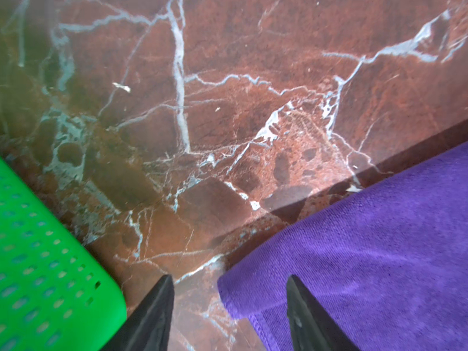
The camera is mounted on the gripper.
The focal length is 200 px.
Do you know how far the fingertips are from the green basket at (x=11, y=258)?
11.4 cm
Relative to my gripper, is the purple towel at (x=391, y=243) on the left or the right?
right
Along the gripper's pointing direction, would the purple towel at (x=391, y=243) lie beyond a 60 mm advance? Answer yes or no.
no
